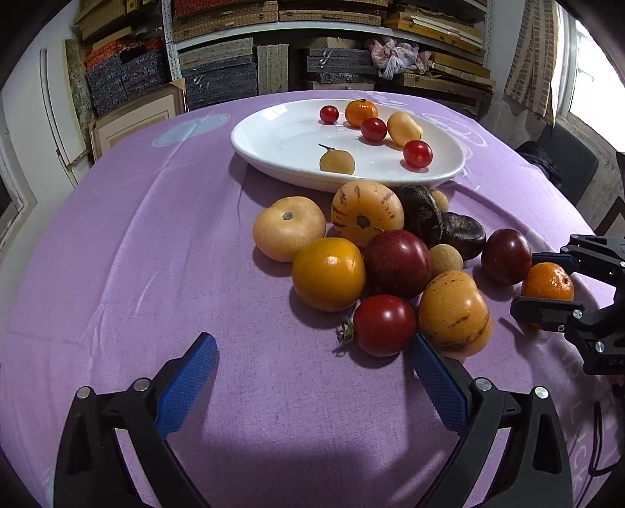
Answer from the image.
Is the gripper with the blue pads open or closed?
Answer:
Open, with nothing between the pads
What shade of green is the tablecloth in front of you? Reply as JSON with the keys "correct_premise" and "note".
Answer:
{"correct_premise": false, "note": "The tablecloth is not green; it is light purple."}
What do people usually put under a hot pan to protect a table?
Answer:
A trivet or heatproof mat
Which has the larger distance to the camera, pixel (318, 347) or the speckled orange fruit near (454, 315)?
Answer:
pixel (318, 347)
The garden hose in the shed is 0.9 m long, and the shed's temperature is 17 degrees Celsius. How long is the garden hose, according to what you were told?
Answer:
The garden hose is 0.9 m long.
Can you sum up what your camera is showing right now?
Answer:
Assorted round fruits and vegetables sit on and in front of a white plate on a table with a purple cloth, with gripper fingers in the foreground and loaded shelves behind.
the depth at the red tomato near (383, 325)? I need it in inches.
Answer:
3.9
